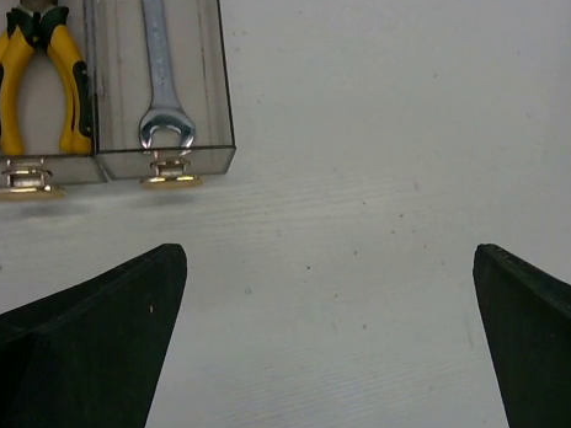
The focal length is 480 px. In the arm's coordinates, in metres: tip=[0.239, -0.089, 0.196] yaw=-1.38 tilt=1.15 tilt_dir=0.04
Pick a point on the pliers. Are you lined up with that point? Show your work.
Pliers: pixel (36, 21)
Where the gripper would land if it went straight down: (246, 290)
Gap right in the image ≈ -0.145 m
Gap up in the image ≈ 0.166 m
Image right, in the arm's axes = (cos(yaw), sin(yaw)) = (cos(-1.38), sin(-1.38)) = (0.190, -0.982)
Image up, in the arm's axes = (-sin(yaw), cos(yaw)) = (0.982, 0.190)
Move = gap right × image right + gap up × image up = -0.145 × (0.190, -0.982) + 0.166 × (0.982, 0.190) = (0.135, 0.174) m
New position = tip + move = (0.239, -0.089) + (0.135, 0.174) = (0.374, 0.085) m
Distance to move = √(0.135² + 0.174²) = 0.220 m
Lined up (within 0.02 m)? 0.220 ≥ 0.02, so no
